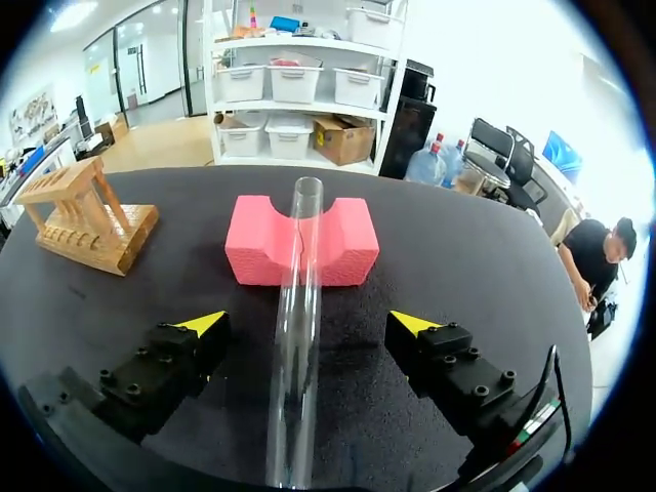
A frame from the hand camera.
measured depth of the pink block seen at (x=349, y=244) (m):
0.11
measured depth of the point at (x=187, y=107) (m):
2.48
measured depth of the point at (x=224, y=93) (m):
1.01
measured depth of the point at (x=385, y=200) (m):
0.21
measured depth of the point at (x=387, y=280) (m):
0.14
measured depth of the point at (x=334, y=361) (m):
0.10
